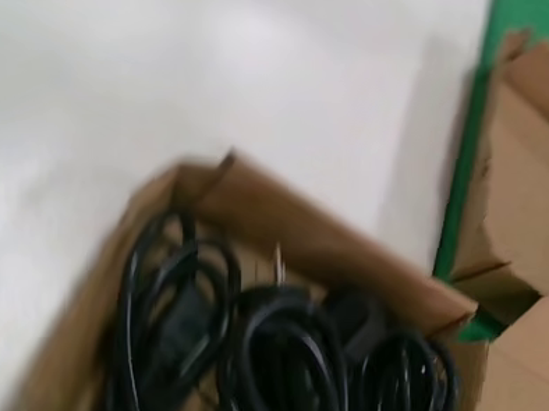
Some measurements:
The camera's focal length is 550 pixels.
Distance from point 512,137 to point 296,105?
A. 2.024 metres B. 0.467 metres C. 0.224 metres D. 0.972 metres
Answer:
C. 0.224 metres
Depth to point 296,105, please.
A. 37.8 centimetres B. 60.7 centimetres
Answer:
A. 37.8 centimetres
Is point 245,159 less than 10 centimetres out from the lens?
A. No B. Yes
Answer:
A. No
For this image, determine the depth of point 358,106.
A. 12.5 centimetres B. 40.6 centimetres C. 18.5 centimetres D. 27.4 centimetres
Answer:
B. 40.6 centimetres
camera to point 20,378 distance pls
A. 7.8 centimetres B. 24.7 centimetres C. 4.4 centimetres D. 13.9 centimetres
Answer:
B. 24.7 centimetres
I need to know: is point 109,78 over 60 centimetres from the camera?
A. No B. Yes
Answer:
A. No
